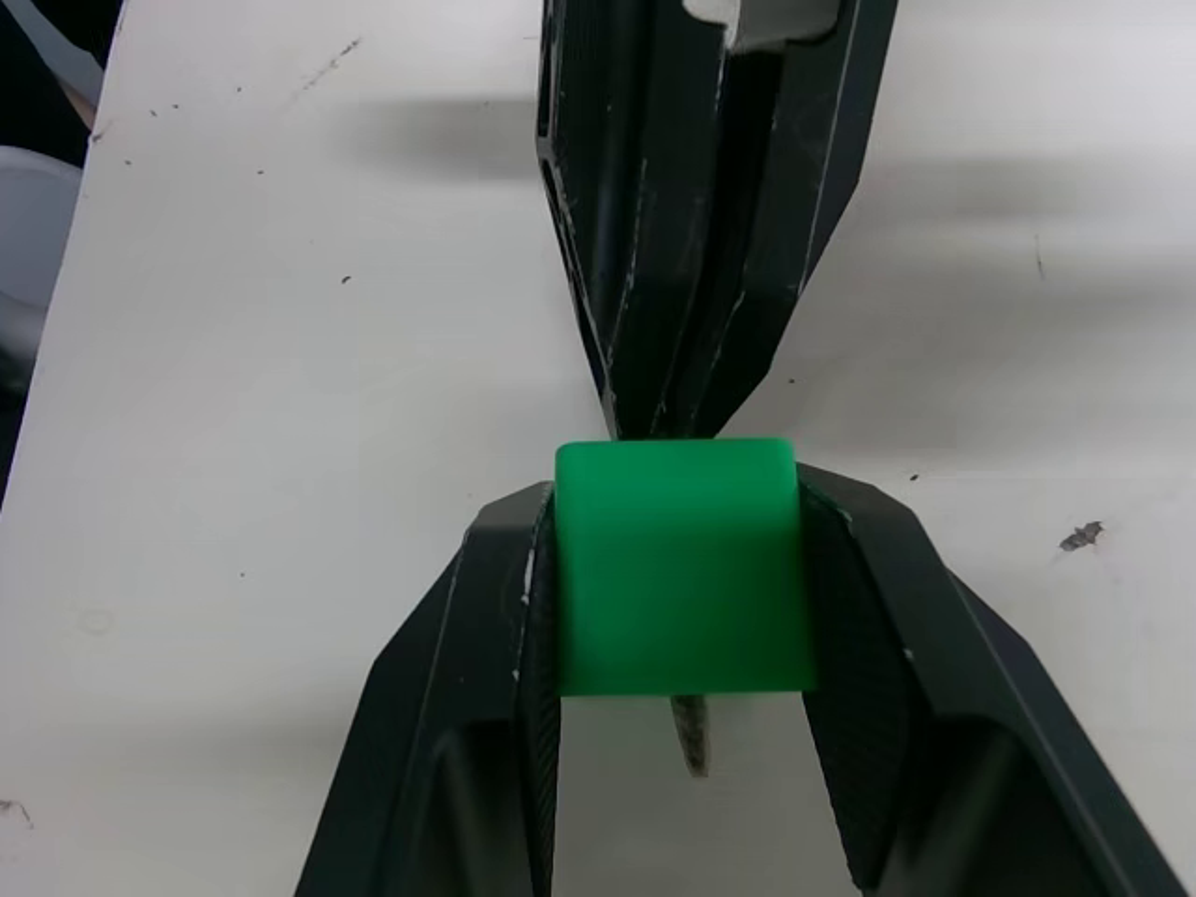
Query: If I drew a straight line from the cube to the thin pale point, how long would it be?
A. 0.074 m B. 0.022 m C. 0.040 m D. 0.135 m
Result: B
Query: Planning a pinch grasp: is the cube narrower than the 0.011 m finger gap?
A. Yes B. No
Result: B
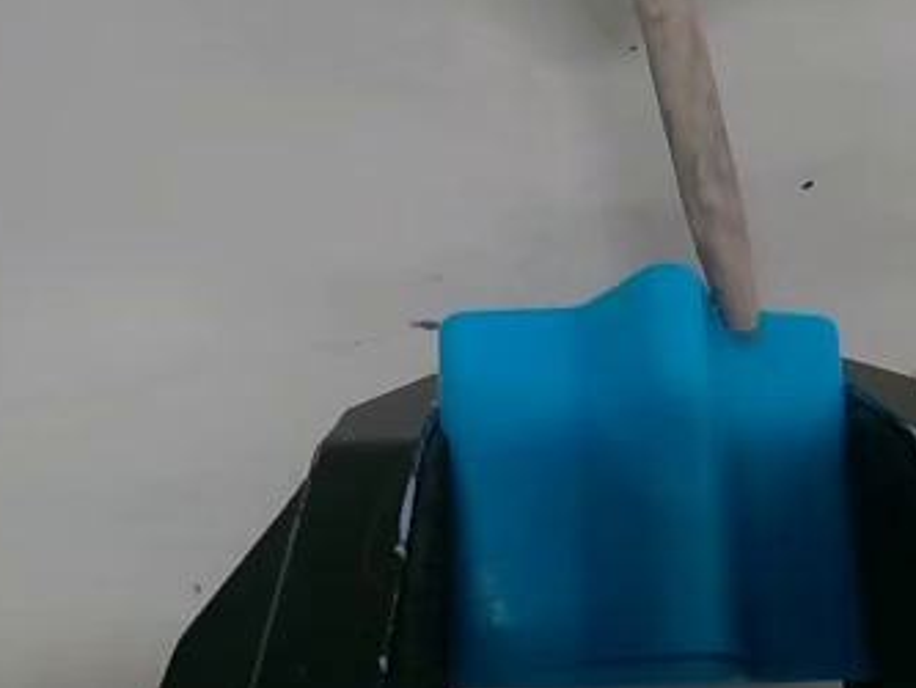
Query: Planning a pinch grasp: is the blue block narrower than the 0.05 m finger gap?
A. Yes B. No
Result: A
